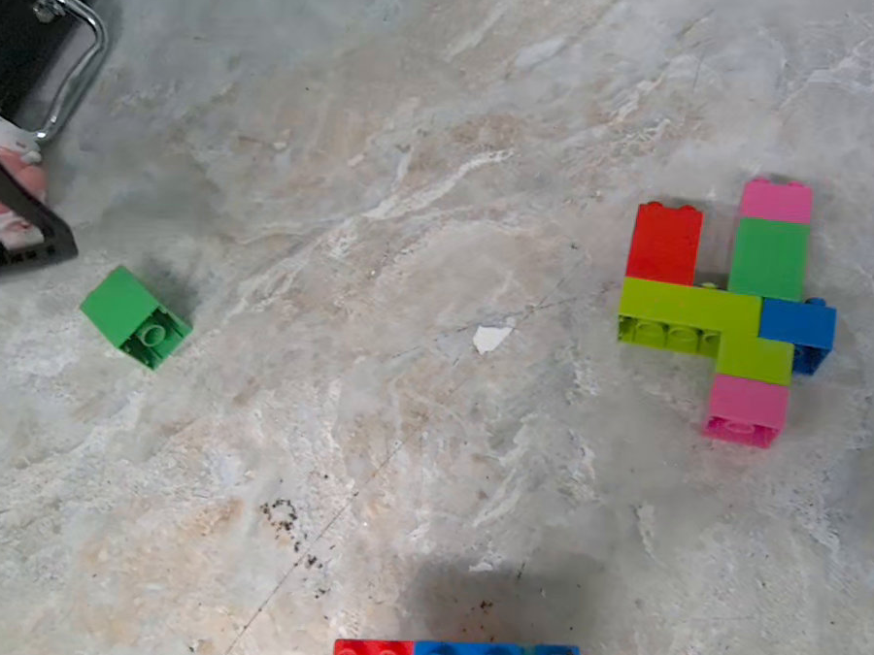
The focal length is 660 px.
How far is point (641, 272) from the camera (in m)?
0.33
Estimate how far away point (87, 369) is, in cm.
38.5
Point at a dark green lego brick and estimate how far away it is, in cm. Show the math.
Location: (769, 245)
Edges: (764, 297), (774, 221)
Size in the image = sqrt((774 - 764)^2 + (297 - 221)^2) = 77 px
Actual size ≈ 3.8 cm
Depth = focal length * actual size / size in the image = 660 * 3.8 / 77 = 32.6 cm
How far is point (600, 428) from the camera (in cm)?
33.4
